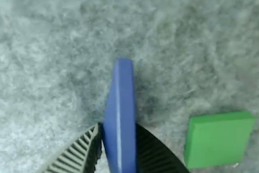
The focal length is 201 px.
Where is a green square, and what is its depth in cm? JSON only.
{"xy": [218, 139], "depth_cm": 11.9}
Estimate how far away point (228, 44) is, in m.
0.095
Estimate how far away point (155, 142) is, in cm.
10.8
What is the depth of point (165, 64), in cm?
9.9
